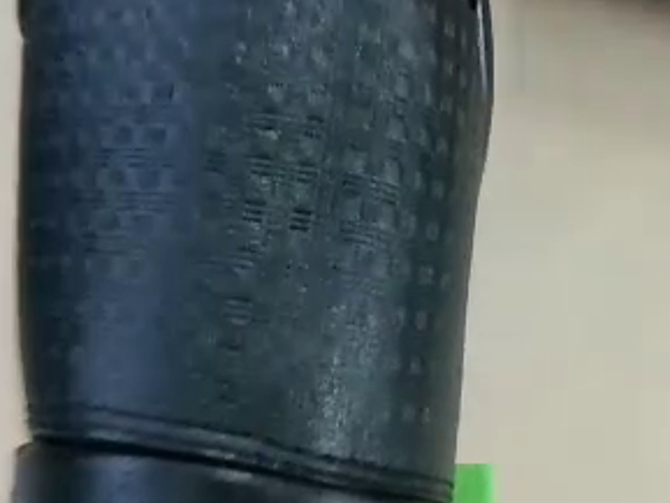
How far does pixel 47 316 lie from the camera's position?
98 millimetres

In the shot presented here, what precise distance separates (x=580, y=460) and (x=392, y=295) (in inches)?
13.66

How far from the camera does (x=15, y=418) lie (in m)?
0.388

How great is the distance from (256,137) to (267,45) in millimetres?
11

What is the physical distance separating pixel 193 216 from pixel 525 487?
1.171ft

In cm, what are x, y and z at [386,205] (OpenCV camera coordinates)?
(0.6, -0.6, 10.2)

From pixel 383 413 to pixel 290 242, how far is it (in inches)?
0.94

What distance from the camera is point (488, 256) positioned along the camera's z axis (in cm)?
40.7

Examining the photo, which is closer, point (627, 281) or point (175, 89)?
point (175, 89)

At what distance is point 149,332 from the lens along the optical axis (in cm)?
9.3

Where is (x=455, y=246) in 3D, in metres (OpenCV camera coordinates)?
(0.016, -0.001, 0.112)

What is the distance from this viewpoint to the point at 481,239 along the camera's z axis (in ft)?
1.333

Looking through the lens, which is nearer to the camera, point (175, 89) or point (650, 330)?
point (175, 89)

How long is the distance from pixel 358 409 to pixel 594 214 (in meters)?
0.339

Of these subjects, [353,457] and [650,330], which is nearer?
[353,457]

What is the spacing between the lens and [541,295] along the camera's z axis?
0.409 meters

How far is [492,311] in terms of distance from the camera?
0.407 meters

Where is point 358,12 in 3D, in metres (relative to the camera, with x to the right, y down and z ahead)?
(0.002, -0.029, 0.099)

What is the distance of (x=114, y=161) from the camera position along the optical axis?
0.314 ft

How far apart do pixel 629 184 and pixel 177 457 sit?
367 mm

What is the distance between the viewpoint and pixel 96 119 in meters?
0.097
